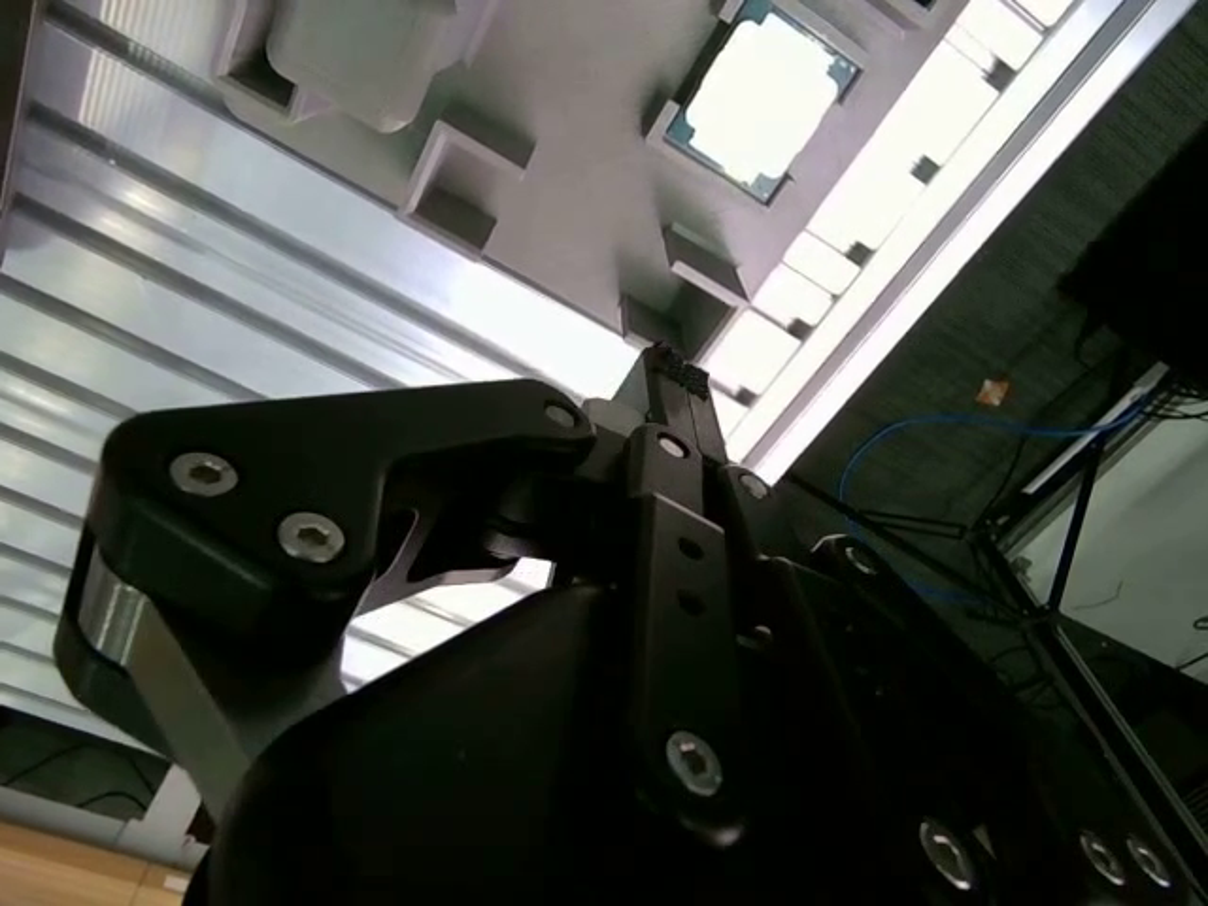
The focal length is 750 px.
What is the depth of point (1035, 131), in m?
0.283
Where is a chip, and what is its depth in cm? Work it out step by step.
Position in the image: (767, 89)
Edge pixels: (708, 66), (812, 134)
Span in the image = √((812 − 708)² + (134 − 66)²) = 124 px
Actual span ≈ 4.4 cm
Depth = focal length × actual span / span in the image = 750 × 4.4 / 124 = 26.6 cm
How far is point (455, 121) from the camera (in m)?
0.255
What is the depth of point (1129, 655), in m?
1.502
